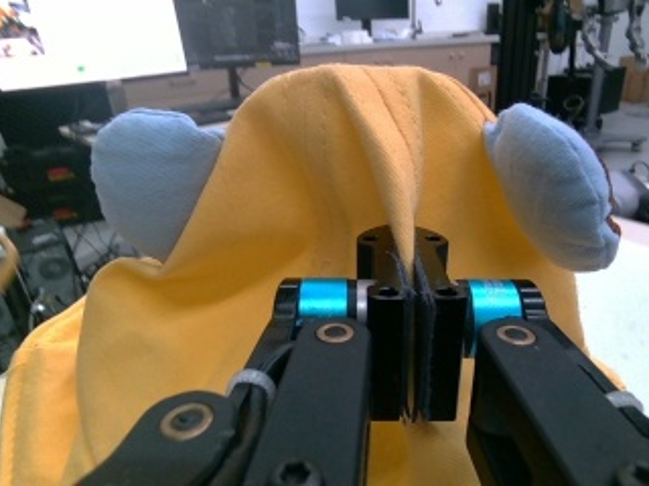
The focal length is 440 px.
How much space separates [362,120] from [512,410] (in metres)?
0.087

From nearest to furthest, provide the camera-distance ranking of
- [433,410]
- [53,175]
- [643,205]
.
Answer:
[433,410] < [643,205] < [53,175]

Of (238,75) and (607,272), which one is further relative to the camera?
(238,75)

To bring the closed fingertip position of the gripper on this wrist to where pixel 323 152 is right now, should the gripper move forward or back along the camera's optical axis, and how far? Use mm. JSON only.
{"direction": "forward", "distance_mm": 26}

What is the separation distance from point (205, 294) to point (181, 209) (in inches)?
1.27

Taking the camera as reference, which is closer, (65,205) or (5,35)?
(5,35)

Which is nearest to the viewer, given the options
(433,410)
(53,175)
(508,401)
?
(508,401)

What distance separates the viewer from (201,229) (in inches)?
5.83

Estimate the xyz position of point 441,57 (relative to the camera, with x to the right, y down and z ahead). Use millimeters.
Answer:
(827, -1314, 3045)

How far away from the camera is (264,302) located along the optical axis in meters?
0.158

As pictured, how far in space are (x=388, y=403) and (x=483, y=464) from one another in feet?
0.069

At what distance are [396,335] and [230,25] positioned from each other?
1.916 m

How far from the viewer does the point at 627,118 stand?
4.018 m

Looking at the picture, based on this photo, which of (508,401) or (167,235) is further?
(167,235)

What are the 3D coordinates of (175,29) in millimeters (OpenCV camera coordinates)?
(-528, -763, 1590)

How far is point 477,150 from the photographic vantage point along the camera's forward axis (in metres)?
0.148

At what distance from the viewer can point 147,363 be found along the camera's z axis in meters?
0.154

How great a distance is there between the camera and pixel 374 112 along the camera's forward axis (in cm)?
12.7

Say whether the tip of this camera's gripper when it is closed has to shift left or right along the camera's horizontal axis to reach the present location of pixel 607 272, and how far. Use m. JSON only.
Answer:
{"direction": "right", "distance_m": 0.299}

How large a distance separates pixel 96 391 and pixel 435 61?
3283 millimetres

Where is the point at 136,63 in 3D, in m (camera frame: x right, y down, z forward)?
(-0.648, -0.624, 1.559)

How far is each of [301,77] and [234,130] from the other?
0.028 meters

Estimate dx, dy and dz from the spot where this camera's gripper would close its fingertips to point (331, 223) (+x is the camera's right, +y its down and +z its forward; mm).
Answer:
(-16, -13, 38)

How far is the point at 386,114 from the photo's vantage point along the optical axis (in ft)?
0.436

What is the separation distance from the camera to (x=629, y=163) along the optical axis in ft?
9.502

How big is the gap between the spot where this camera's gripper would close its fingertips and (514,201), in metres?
0.049

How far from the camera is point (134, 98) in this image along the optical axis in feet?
7.296
